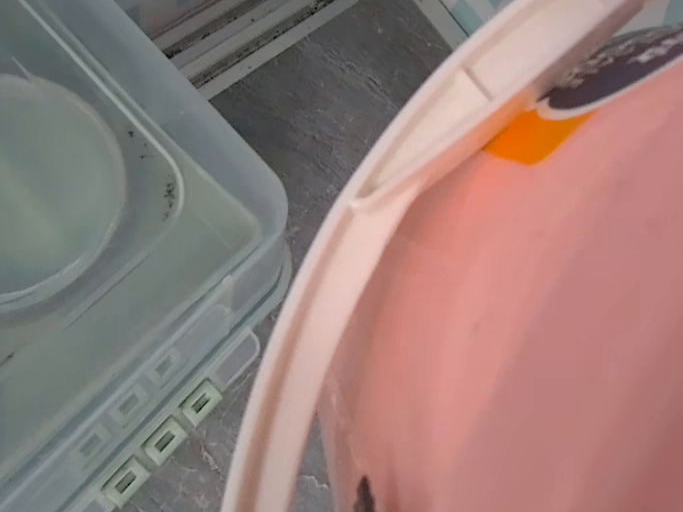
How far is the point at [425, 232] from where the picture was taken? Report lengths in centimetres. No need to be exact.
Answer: 12 cm
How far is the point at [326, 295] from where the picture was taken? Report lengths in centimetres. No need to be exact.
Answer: 12 cm
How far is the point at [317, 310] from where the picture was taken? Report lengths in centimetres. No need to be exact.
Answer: 12 cm
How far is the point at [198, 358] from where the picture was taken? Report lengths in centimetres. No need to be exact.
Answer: 29 cm
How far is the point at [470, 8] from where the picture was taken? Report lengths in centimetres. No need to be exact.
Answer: 54 cm
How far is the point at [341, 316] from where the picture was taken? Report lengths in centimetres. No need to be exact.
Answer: 12 cm
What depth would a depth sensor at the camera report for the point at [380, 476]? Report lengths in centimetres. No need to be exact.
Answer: 10 cm
